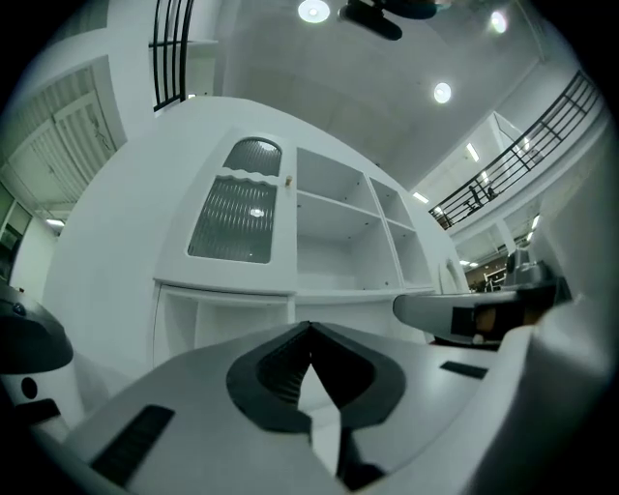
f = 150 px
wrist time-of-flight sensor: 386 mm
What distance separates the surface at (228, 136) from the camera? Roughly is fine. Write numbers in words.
seventeen inches
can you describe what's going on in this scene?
a gripper is in front of a white cabinet with empty open shelves and a door with textured glass. behind and above it there's a big indoor space with ceiling lights and upper-level areas with black railings.
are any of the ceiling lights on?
yes, several of the ceiling lights are on.
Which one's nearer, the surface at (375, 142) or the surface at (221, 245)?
the surface at (221, 245)
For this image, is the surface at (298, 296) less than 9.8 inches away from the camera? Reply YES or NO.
NO
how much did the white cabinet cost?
can't tell from a photo
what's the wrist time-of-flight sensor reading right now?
it's reading 386 mm.
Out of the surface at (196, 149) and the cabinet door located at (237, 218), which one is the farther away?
the surface at (196, 149)
